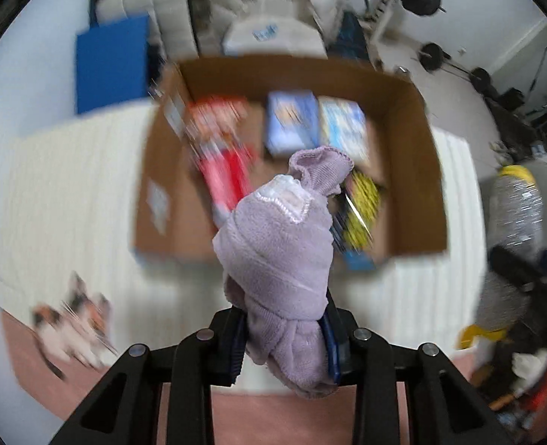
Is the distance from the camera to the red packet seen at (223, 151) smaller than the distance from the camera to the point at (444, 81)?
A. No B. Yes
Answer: B
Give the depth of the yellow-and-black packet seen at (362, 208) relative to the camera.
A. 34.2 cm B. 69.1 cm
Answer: A
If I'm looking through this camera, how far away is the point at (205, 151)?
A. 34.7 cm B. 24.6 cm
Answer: A
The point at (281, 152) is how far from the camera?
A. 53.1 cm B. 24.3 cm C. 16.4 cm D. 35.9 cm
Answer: D
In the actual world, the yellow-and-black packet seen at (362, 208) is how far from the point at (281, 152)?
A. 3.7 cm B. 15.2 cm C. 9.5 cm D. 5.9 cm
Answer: B
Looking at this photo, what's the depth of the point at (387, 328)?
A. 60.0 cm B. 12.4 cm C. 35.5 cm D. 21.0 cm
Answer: C
